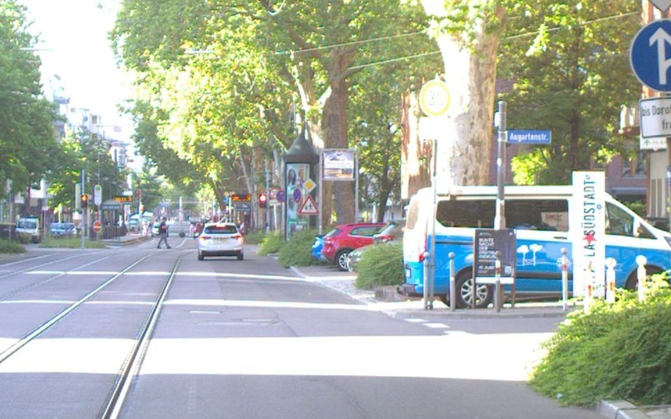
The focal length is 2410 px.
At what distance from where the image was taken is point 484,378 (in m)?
22.5

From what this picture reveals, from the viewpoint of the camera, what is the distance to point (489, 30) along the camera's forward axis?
2036 inches

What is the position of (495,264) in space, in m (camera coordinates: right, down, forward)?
(2.57, 0.88, 38.87)

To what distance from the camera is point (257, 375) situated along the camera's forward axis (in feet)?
75.1

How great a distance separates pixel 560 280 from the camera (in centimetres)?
4032

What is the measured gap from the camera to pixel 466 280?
40178 mm

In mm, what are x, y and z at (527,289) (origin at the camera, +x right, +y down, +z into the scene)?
(3205, 1327, 40326)

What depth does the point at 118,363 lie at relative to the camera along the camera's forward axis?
24634 mm

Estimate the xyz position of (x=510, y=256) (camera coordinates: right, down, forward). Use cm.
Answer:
(281, 75, 3893)

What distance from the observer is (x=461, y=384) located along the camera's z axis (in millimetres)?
21773

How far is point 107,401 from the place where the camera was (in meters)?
19.7

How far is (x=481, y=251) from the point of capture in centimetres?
4021
